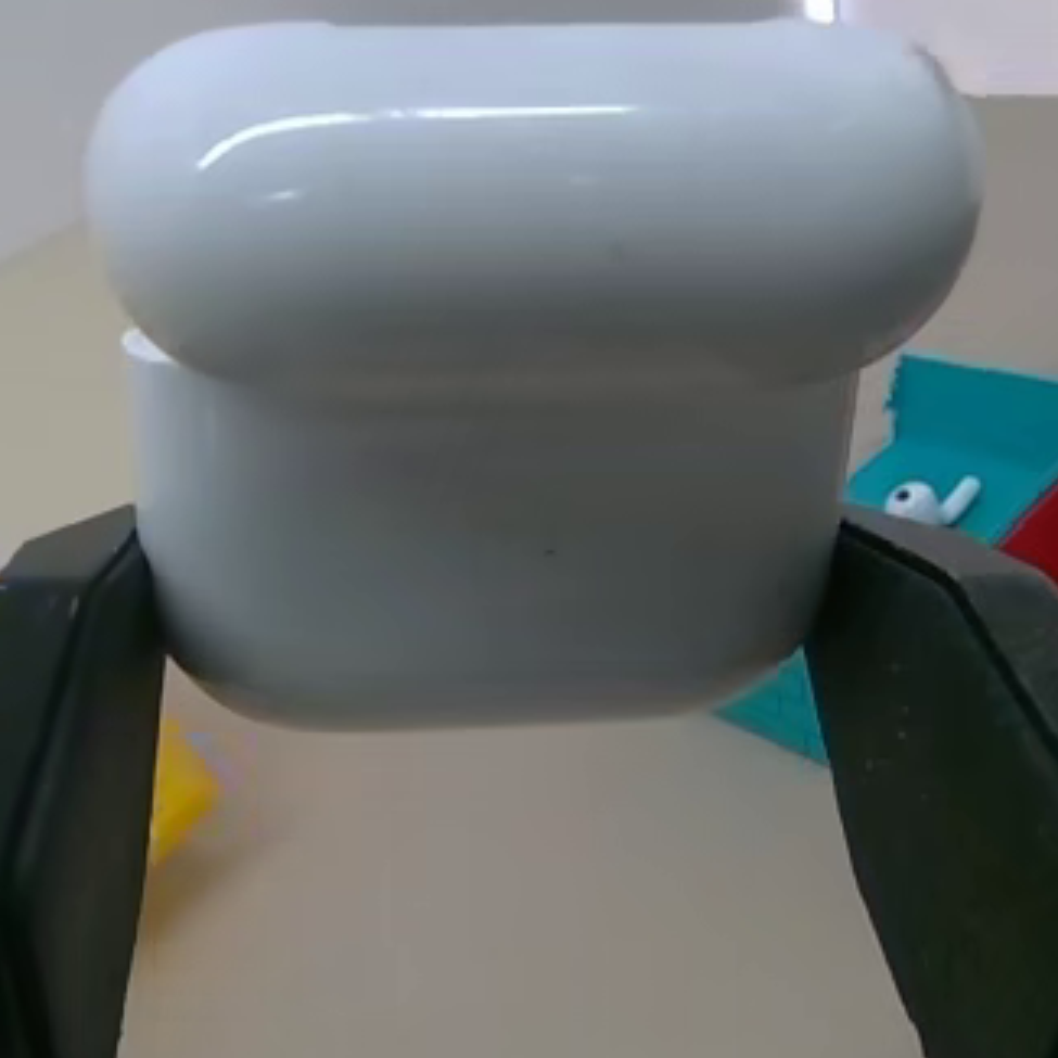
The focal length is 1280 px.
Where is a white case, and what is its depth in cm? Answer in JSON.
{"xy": [535, 379], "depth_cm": 7.4}
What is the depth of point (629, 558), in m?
0.09
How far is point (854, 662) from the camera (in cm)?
8.7
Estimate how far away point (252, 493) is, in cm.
8.3
